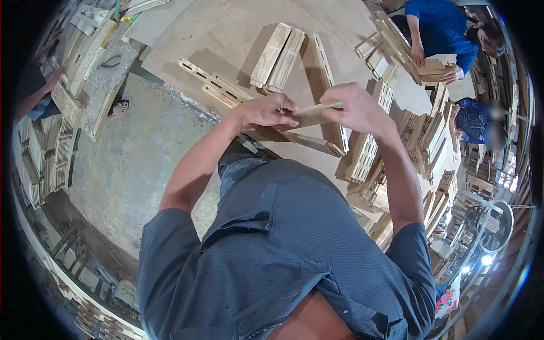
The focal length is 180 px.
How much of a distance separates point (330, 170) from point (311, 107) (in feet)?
1.14

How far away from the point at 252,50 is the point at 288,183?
0.42 m

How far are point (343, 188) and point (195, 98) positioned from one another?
62.0cm

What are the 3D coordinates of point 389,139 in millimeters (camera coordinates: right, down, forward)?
(192, -45, 252)

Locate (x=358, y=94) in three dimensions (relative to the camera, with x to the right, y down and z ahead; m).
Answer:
(0.132, -0.115, 0.243)

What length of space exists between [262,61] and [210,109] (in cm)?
20.5

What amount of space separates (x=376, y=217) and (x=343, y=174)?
0.38m

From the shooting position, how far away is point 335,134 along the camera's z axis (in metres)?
0.60

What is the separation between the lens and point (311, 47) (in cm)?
49.1

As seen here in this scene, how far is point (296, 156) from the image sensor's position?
576 millimetres

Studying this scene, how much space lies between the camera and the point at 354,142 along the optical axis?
24.34 inches

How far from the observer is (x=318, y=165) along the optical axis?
23.72 inches

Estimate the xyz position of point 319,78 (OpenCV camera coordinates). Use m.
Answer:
(0.142, -0.292, 0.519)

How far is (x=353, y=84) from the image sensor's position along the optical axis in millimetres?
250

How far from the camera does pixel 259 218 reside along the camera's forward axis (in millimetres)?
216

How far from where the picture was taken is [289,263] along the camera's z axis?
7.17 inches

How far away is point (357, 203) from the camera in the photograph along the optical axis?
27.87 inches
